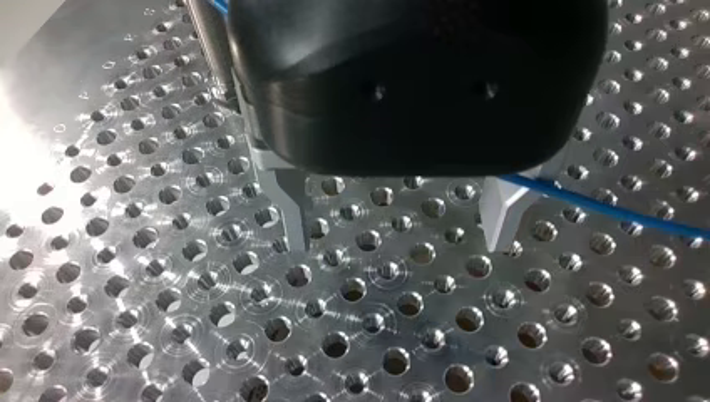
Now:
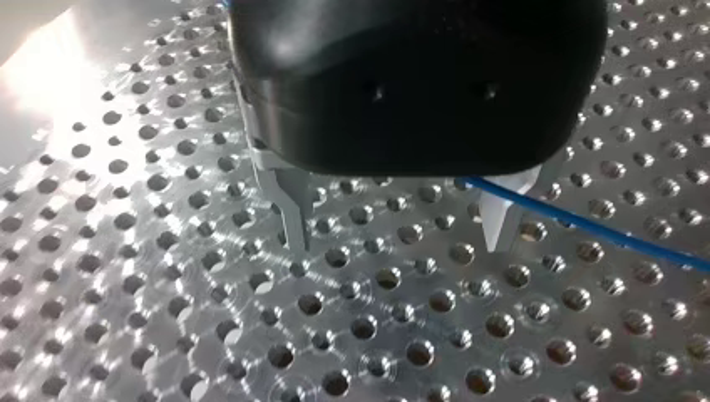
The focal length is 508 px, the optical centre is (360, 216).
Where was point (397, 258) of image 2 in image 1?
[414, 280]
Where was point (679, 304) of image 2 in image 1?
[696, 283]
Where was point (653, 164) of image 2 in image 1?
[643, 148]
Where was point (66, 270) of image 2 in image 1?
[59, 350]
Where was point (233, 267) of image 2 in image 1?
[244, 317]
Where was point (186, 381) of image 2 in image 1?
out of view
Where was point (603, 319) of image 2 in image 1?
[629, 310]
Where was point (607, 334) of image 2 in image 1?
[636, 325]
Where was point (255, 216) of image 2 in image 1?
[257, 259]
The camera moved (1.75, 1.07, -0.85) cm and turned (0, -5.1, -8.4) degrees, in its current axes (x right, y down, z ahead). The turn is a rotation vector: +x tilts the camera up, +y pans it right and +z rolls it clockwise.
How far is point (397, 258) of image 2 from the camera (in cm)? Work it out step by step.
Match in image 1: (414, 280)
Lens distortion: small
Without the rotation = (414, 280) rotated by (0, 5.1, 8.4) degrees = (450, 291)
Disparity in x = 450 - 397 = 53 px
Pixels from centre = 450 - 360 = 90 px
Depth = (focal length * move right - pixels from centre * move ahead) / disparity = (508 * 1.75 - 90 * (-0.85)) / 53 = (889 - (-76.5)) / 53 = 965.5 / 53 = 18.2 cm
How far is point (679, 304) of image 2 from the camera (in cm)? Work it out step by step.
Match in image 1: (696, 283)
Lens distortion: small
Without the rotation = (696, 283) rotated by (0, 5.1, 8.4) degrees = (750, 342)
Disparity in x = 750 - 679 = 71 px
Pixels from centre = 750 - 360 = 390 px
Depth = (focal length * move right - pixels from centre * move ahead) / disparity = (508 * 1.75 - 390 * (-0.85)) / 71 = (889 - (-331.5)) / 71 = 1220.5 / 71 = 17.2 cm
